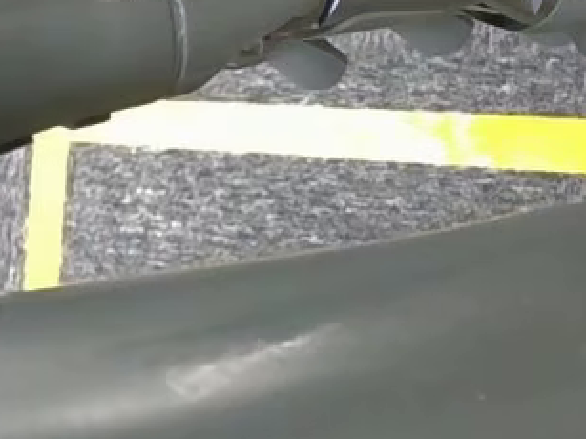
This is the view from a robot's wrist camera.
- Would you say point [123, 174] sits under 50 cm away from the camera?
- no
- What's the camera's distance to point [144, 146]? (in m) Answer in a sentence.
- Point [144, 146] sits 0.859 m from the camera.
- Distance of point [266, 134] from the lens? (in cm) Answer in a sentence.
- Point [266, 134] has a depth from the camera of 79.5 cm.
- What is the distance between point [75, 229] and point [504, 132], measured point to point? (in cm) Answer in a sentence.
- The Euclidean distance from point [75, 229] to point [504, 132] measures 45.7 cm.
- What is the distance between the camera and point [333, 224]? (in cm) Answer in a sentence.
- The depth of point [333, 224] is 76.0 cm.
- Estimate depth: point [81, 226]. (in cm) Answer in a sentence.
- The distance between the lens and point [81, 226] is 89.2 cm.
